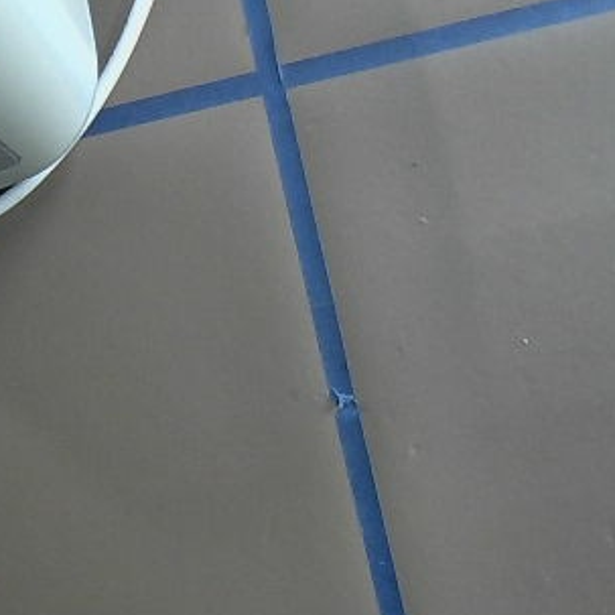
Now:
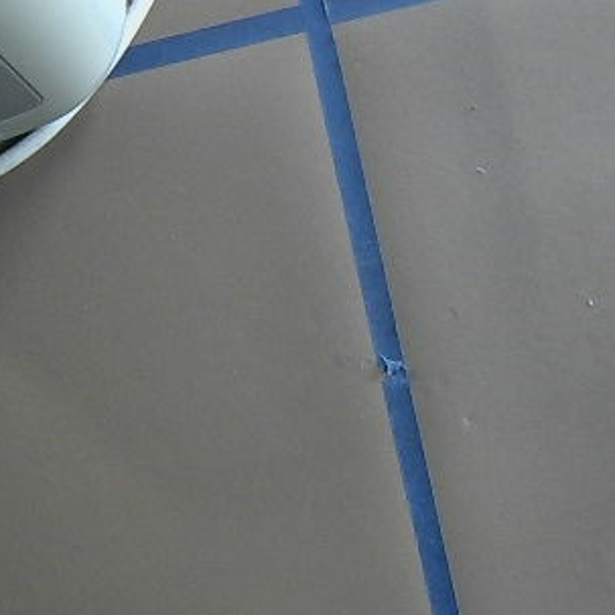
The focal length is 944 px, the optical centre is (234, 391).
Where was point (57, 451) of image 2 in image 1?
[35, 479]
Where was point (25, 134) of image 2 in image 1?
[5, 189]
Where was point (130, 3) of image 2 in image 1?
[101, 72]
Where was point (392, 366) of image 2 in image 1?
[344, 399]
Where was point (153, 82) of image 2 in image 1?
[124, 140]
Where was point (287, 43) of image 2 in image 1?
[245, 106]
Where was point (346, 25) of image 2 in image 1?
[298, 89]
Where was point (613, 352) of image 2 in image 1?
[548, 386]
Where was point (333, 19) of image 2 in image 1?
[287, 83]
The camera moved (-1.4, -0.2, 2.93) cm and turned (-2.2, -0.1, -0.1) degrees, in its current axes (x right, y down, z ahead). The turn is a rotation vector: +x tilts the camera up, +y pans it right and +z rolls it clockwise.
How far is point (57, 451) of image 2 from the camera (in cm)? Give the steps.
In image 1: (35, 479)
Lens distortion: small
Corrected for the turn = (35, 479) rotated by (2.2, 0.1, 0.1) degrees = (37, 442)
Parallax in x = 37 - 57 = -20 px
Pixels from centre = 37 - 234 = -197 px
Depth = (focal length × move right - pixels from centre × move ahead) / parallax = (944 × (-1.4) - (-197) × 2.93) / (-20) = (-1321.6 - (-577.21)) / (-20) = -744.39 / (-20) = 37.2 cm
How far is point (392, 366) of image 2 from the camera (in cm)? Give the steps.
In image 1: (344, 399)
Lens distortion: small
Corrected for the turn = (344, 399) rotated by (2.2, 0.1, 0.1) degrees = (346, 363)
Parallax in x = 346 - 392 = -46 px
Pixels from centre = 346 - 234 = 112 px
Depth = (focal length × move right - pixels from centre × move ahead) / parallax = (944 × (-1.4) - 112 × 2.93) / (-46) = (-1321.6 - 328.16) / (-46) = -1649.76 / (-46) = 35.9 cm
